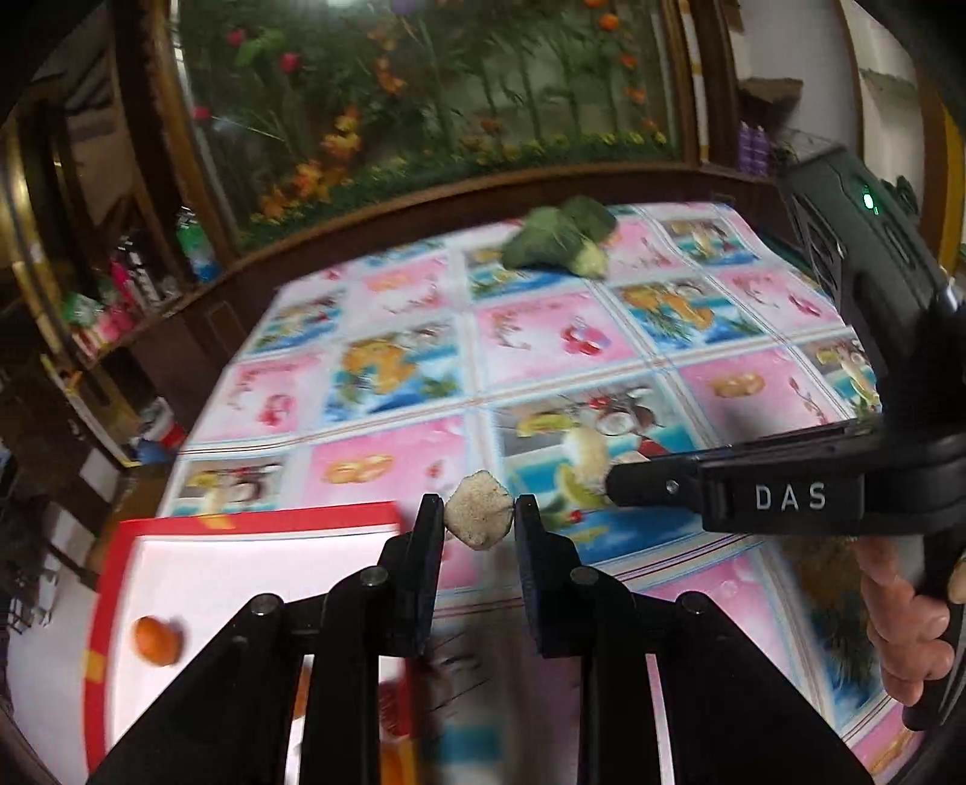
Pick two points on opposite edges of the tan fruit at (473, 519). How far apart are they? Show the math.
Actual size ≈ 2.3 cm
Edges: (456, 537), (504, 487)
Size in pixels = √((504 − 456)² + (537 − 487)²) = 69 px
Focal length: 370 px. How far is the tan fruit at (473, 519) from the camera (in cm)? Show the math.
Depth = focal length × actual size / size in pixels = 370 × 2.3 / 69 = 12.3 cm
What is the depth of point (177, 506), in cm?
23.1
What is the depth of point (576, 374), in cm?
26.8
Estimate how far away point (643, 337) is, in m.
0.285
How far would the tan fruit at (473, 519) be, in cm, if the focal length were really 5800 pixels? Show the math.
Depth = focal length × actual size / size in pixels = 5800 × 2.3 / 69 = 193.3 cm
